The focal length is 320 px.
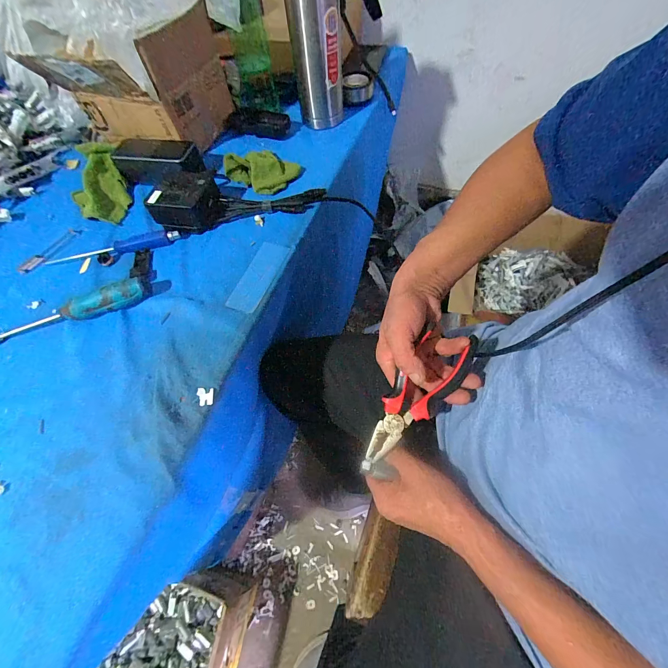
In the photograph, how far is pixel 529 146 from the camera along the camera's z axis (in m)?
0.324

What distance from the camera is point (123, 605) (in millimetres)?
284

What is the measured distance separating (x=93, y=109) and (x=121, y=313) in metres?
0.386

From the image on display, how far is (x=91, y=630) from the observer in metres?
0.260

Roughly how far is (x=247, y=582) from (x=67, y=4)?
1.212 meters

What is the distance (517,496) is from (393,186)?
829mm

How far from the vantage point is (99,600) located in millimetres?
262

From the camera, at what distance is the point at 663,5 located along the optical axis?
553mm

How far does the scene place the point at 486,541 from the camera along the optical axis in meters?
0.269

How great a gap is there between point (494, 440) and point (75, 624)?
0.379m

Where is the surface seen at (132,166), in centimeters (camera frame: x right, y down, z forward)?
(-31.2, -26.1, 49.1)

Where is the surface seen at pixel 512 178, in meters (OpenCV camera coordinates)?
(0.189, -0.164, 0.333)

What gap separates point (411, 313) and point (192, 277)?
0.953ft

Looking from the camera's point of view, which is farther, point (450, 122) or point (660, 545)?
point (450, 122)

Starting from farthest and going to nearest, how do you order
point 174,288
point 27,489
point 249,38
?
point 249,38 → point 174,288 → point 27,489

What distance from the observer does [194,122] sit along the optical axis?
528 mm

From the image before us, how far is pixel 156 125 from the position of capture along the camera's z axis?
50.7cm

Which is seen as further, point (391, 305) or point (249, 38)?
point (249, 38)

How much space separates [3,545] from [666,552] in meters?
0.510

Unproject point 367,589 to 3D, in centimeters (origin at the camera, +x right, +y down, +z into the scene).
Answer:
(4.4, 33.4, 41.3)

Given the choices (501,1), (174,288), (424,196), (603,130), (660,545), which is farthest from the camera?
(424,196)

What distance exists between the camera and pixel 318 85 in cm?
50.2
